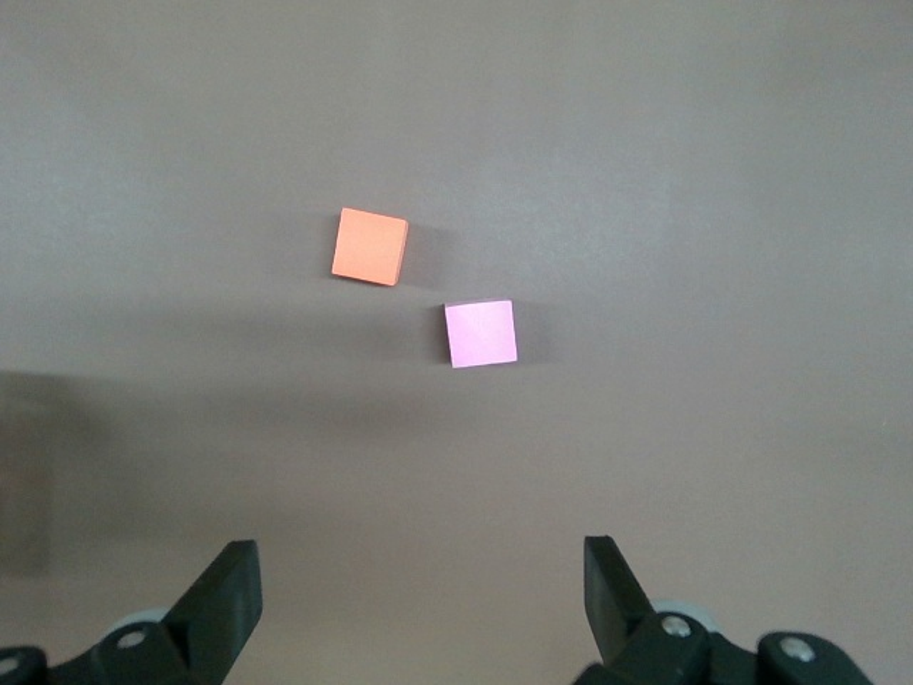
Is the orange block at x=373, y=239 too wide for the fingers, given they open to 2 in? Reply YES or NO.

YES.

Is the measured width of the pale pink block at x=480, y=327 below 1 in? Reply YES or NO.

NO.

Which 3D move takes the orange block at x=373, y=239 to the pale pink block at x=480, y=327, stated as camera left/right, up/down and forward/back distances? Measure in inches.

Right 3.9 in, down 3.2 in and forward 0.5 in.

